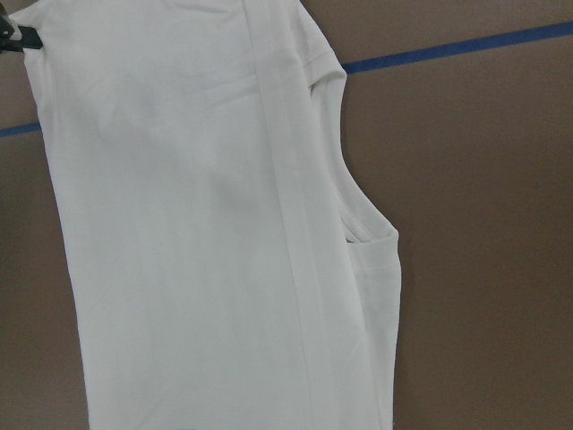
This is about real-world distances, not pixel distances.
Euclidean the spot at [376, 291]–the spot at [249, 411] - 155 mm
sensor-to-spot at [343, 406] distance - 334 mm
the spot at [64, 196] depth estimate - 453 mm
camera depth of the spot at [555, 176] - 301 mm
3D dist the spot at [555, 176] to the spot at [64, 196] - 466 mm
larger camera distance the spot at [509, 309] or the spot at [249, 411] - The spot at [249, 411]
